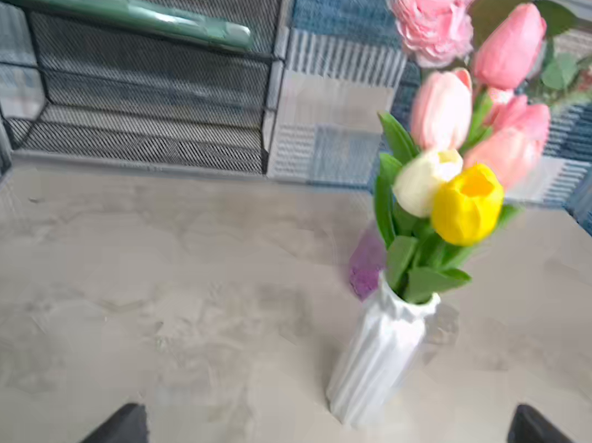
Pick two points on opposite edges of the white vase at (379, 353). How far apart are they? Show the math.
True size ≈ 5.4 cm
Endpoints: (351, 341), (407, 366)
Apparent size = √((407 - 351)² + (366 - 341)²) = 61 px
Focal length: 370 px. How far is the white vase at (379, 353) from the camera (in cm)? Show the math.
Distance from the camera = focal length · true size / apparent size = 370 · 5.4 / 61 = 32.8 cm
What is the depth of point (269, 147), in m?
0.657
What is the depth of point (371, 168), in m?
0.746
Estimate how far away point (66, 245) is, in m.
0.478
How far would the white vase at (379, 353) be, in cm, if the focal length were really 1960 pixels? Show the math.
Distance from the camera = focal length · true size / apparent size = 1960 · 5.4 / 61 = 173.5 cm
